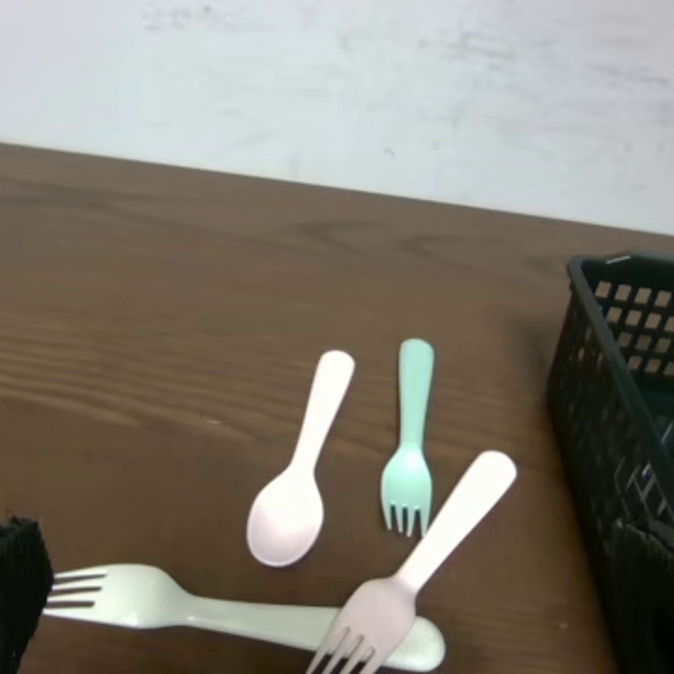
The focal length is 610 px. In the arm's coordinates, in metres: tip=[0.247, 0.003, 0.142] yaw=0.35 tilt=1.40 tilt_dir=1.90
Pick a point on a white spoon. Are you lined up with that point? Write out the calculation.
White spoon: pixel (289, 508)
Going straight down, the gripper lands: below the image
Gap right in the image ≈ 0.003 m
Gap up in the image ≈ 0.124 m
Image right, in the arm's axes = (cos(yaw), sin(yaw)) = (cos(0.35), sin(0.35)) = (0.939, 0.343)
Image up, in the arm's axes = (-sin(yaw), cos(yaw)) = (-0.343, 0.939)
Move = gap right · image right + gap up · image up = 0.003 · (0.939, 0.343) + 0.124 · (-0.343, 0.939) = (-0.040, 0.117) m
Target = tip + move = (0.247, 0.003) + (-0.040, 0.117) = (0.207, 0.120) m
Length of the move = √((-0.040)² + 0.117²) = 0.124 m
Lined up (within 0.02 m)? 0.124 ≥ 0.02, so no
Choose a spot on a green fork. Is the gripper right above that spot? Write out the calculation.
Green fork: pixel (405, 474)
Going straight down, the gripper lands: below the image
Gap right in the image ≈ 0.061 m
Gap up in the image ≈ 0.151 m
Image right, in the arm's axes = (cos(yaw), sin(yaw)) = (cos(0.35), sin(0.35)) = (0.939, 0.343)
Image up, in the arm's axes = (-sin(yaw), cos(yaw)) = (-0.343, 0.939)
Move = gap right · image right + gap up · image up = 0.061 · (0.939, 0.343) + 0.151 · (-0.343, 0.939) = (0.005, 0.163) m
Target = tip + move = (0.247, 0.003) + (0.005, 0.163) = (0.252, 0.166) m
Length of the move = √(0.005² + 0.163²) = 0.163 m
Lined up (within 0.02 m)? 0.163 ≥ 0.02, so no
